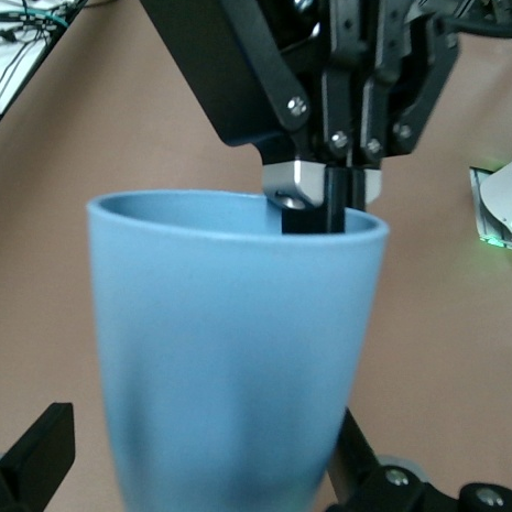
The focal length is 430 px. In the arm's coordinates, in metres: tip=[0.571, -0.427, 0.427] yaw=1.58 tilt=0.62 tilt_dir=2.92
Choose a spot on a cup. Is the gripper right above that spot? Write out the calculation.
Cup: pixel (225, 359)
Going straight down, the gripper lands at: (201, 413)
Gap right in the image ≈ -0.001 m
Gap up in the image ≈ 0.002 m
Image right, in the arm's axes = (cos(yaw), sin(yaw)) = (cos(1.58), sin(1.58)) = (-0.009, 1.000)
Image up, in the arm's axes = (-sin(yaw), cos(yaw)) = (-1.000, -0.009)
Move = gap right × image right + gap up × image up = -0.001 × (-0.009, 1.000) + 0.002 × (-1.000, -0.009) = (-0.002, -0.001) m
Target = tip + move = (0.571, -0.427) + (-0.002, -0.001) = (0.569, -0.428) m
Distance to move = √((-0.002)² + (-0.001)²) = 0.002 m
Lined up (within 0.02 m)? 0.002 < 0.02, so yes
